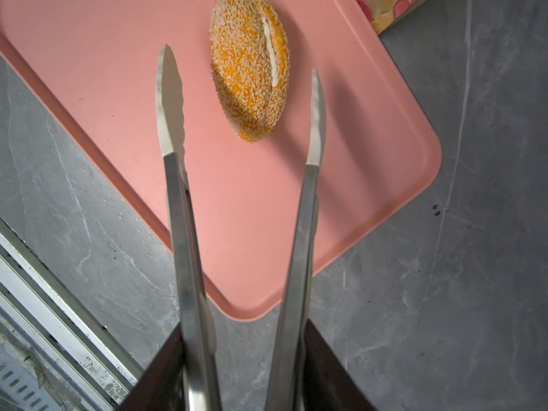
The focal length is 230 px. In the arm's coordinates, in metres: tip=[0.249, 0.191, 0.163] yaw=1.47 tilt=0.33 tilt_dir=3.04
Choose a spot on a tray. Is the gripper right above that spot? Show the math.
Tray: pixel (112, 89)
Going straight down, the gripper lands at: (240, 229)
Gap right in the picture ≈ -0.124 m
Gap up in the picture ≈ 0.131 m
Picture right, in the arm's axes = (cos(yaw), sin(yaw)) = (cos(1.47), sin(1.47)) = (0.101, 0.995)
Picture up, in the arm's axes = (-sin(yaw), cos(yaw)) = (-0.995, 0.101)
Move = gap right × picture right + gap up × picture up = -0.124 × (0.101, 0.995) + 0.131 × (-0.995, 0.101) = (-0.143, -0.110) m
Target = tip + move = (0.249, 0.191) + (-0.143, -0.110) = (0.106, 0.081) m
Length of the move = √((-0.143)² + (-0.110)²) = 0.180 m
Lined up (within 0.02 m)? 0.180 ≥ 0.02, so no
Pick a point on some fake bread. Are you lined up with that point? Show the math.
Fake bread: pixel (249, 71)
Going straight down, the gripper lands at: (240, 229)
Gap right in the picture ≈ 0.006 m
Gap up in the picture ≈ 0.126 m
Picture right, in the arm's axes = (cos(yaw), sin(yaw)) = (cos(1.47), sin(1.47)) = (0.101, 0.995)
Picture up, in the arm's axes = (-sin(yaw), cos(yaw)) = (-0.995, 0.101)
Move = gap right × picture right + gap up × picture up = 0.006 × (0.101, 0.995) + 0.126 × (-0.995, 0.101) = (-0.125, 0.019) m
Target = tip + move = (0.249, 0.191) + (-0.125, 0.019) = (0.124, 0.210) m
Length of the move = √((-0.125)² + 0.019²) = 0.126 m
Lined up (within 0.02 m)? 0.126 ≥ 0.02, so no
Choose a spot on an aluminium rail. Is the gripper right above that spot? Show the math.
Aluminium rail: pixel (5, 231)
Going straight down, the gripper lands at: (240, 229)
Gap right in the picture ≈ -0.256 m
Gap up in the picture ≈ -0.004 m
Picture right, in the arm's axes = (cos(yaw), sin(yaw)) = (cos(1.47), sin(1.47)) = (0.101, 0.995)
Picture up, in the arm's axes = (-sin(yaw), cos(yaw)) = (-0.995, 0.101)
Move = gap right × picture right + gap up × picture up = -0.256 × (0.101, 0.995) + (-0.004) × (-0.995, 0.101) = (-0.022, -0.255) m
Target = tip + move = (0.249, 0.191) + (-0.022, -0.255) = (0.227, -0.064) m
Length of the move = √((-0.022)² + (-0.255)²) = 0.256 m
Lined up (within 0.02 m)? 0.256 ≥ 0.02, so no
